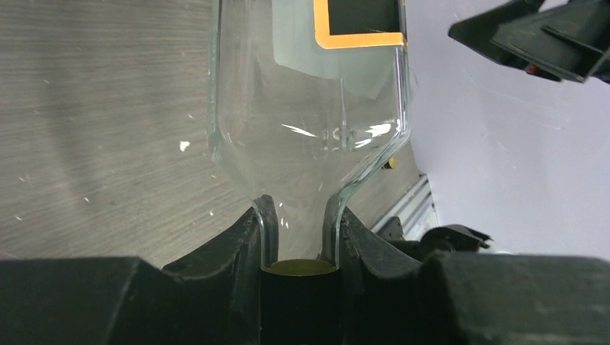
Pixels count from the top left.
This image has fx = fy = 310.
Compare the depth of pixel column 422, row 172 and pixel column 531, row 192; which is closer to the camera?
pixel column 531, row 192

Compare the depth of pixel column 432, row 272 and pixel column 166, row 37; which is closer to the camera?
pixel column 432, row 272

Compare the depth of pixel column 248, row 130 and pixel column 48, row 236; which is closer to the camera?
pixel column 248, row 130

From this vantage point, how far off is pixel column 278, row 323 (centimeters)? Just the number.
9.3

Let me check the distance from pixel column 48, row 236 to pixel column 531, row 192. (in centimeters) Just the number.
73.1

